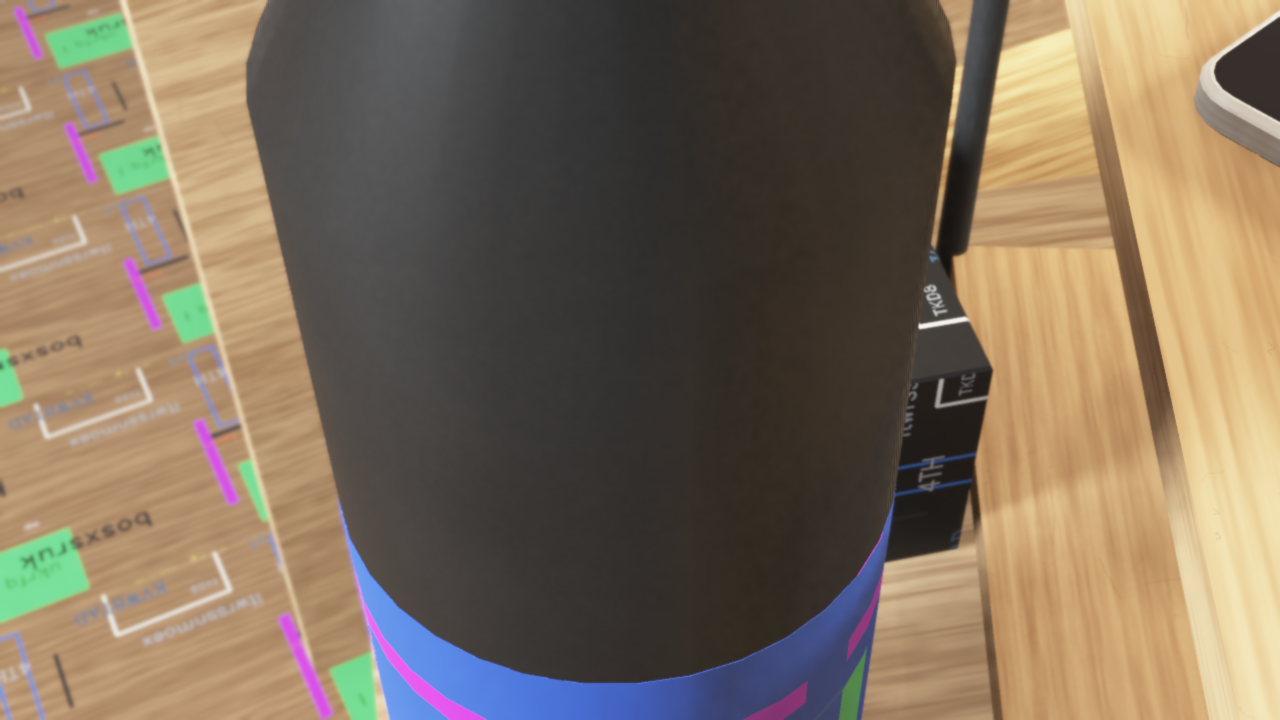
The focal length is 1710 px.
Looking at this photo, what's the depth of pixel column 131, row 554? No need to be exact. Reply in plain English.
The depth is 48 inches.
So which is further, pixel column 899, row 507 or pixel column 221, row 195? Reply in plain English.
Pixel column 221, row 195, by depth.
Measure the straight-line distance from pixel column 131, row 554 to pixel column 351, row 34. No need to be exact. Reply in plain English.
The distance is about 44 inches.
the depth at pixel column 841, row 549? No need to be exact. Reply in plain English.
Pixel column 841, row 549 sits about 9 inches away.
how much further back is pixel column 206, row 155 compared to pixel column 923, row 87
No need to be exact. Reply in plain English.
It's 25 inches farther away.
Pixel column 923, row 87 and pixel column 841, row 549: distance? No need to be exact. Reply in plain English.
Somewhere around 3 inches.
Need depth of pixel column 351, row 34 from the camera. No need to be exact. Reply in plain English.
Depth: 7 inches.
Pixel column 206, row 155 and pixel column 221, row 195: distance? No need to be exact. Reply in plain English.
Close to 1 inch.
